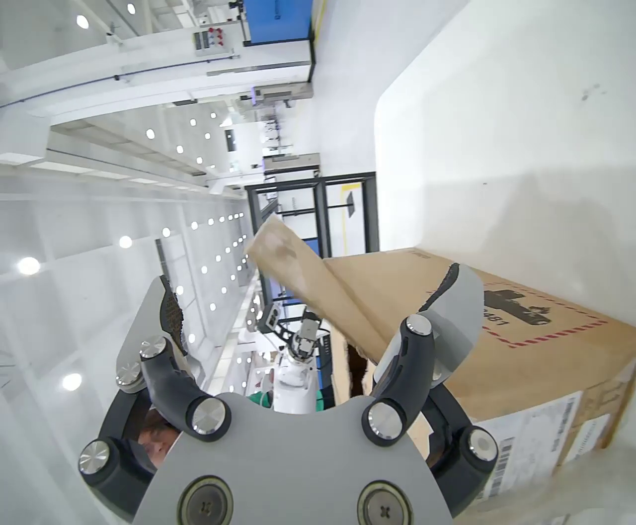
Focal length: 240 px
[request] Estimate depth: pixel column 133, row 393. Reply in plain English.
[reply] It's about 77 millimeters away.
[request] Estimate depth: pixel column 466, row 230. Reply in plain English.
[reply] It's about 274 millimeters away.
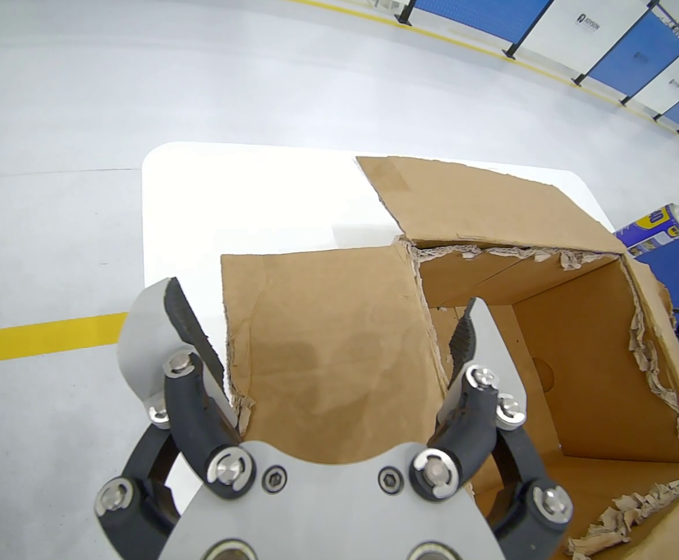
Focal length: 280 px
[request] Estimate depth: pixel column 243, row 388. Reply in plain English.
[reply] It's about 127 millimeters away.
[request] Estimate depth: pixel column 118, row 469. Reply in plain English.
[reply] It's about 677 millimeters away.
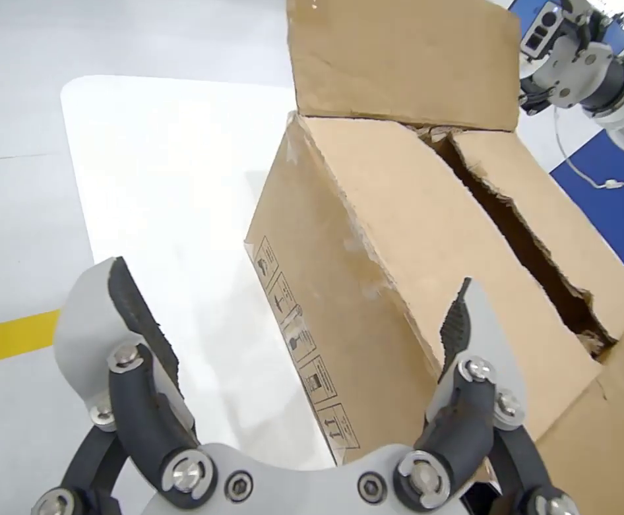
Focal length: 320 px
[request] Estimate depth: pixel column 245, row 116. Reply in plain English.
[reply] It's about 451 millimeters away.
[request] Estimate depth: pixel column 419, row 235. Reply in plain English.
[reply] It's about 199 millimeters away.
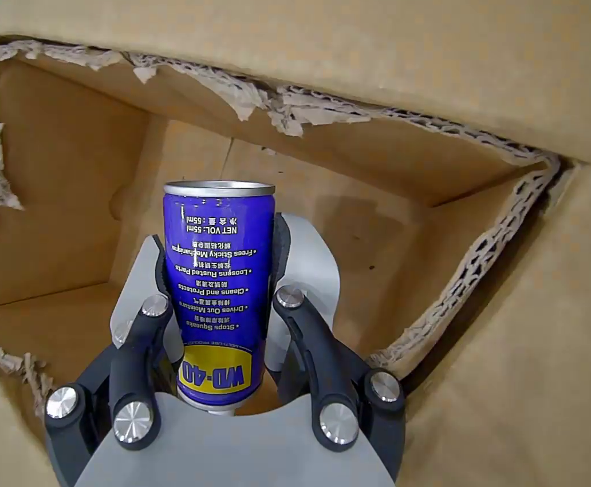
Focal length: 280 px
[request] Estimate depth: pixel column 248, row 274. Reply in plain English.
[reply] It's about 101 millimeters away.
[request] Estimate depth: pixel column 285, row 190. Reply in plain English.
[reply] It's about 235 millimeters away.
